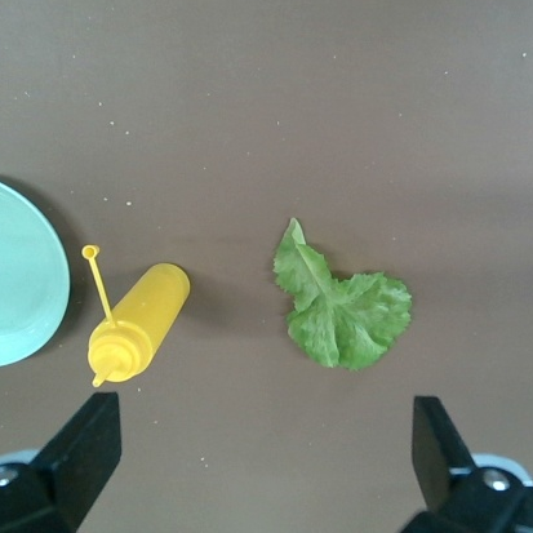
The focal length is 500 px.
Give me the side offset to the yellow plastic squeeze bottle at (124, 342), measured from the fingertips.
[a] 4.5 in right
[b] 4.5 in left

b

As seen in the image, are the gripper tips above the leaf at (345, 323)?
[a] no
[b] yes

a

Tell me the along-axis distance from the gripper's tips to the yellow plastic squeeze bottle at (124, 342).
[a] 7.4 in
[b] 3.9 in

a

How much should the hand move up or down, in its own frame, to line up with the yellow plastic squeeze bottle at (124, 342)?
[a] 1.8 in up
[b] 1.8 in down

b

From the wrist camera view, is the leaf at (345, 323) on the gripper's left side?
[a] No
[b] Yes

a

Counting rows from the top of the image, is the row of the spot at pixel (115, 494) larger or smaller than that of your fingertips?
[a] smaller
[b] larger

b

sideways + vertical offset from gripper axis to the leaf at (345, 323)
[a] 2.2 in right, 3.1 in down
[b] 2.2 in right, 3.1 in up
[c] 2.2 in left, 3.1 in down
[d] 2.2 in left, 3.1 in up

a

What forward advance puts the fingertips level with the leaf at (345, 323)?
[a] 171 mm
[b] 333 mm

b

